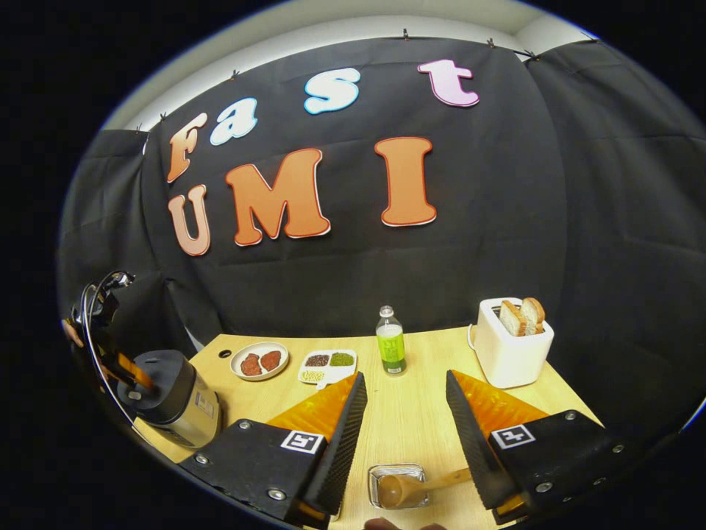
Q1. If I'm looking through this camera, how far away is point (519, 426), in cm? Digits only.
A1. 5.3

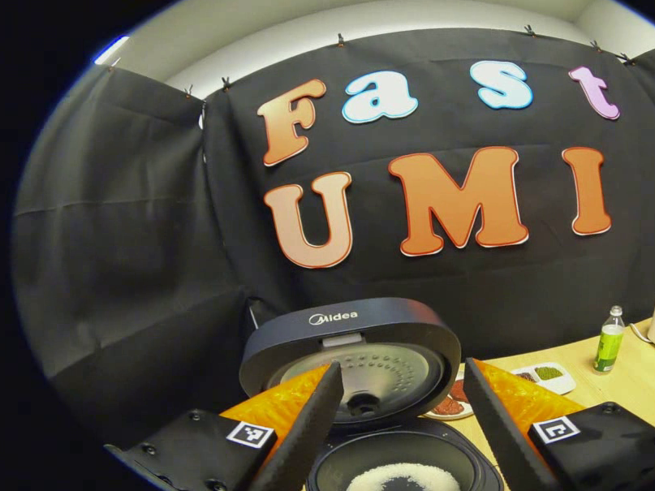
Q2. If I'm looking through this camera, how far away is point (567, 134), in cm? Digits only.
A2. 43.1

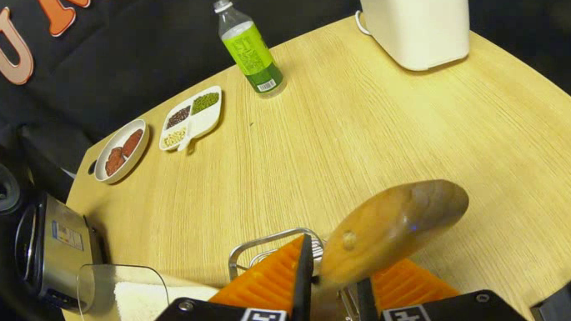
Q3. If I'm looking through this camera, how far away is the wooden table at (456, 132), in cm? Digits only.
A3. 26.5

